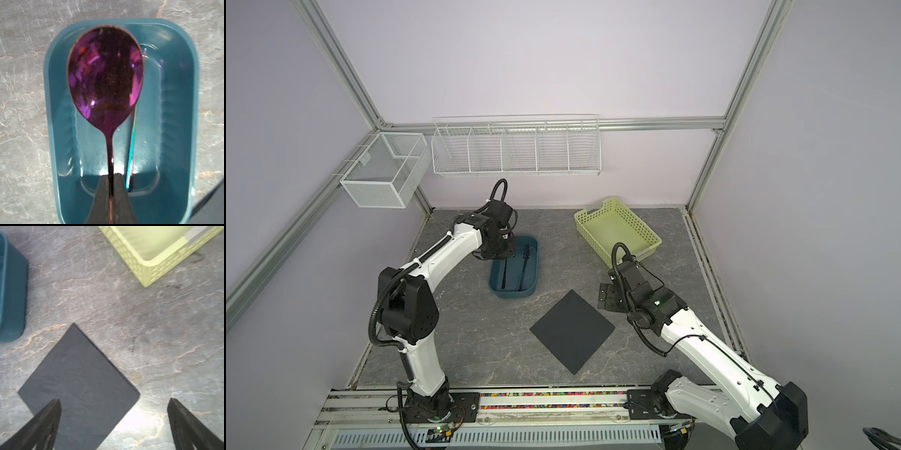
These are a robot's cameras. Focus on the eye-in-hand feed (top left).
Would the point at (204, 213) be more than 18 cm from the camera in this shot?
yep
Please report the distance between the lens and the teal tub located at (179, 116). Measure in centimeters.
17.8
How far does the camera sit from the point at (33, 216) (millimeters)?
224
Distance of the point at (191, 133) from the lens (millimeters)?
151
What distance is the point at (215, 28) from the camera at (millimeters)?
195
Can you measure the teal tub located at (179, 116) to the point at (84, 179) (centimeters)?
17.2
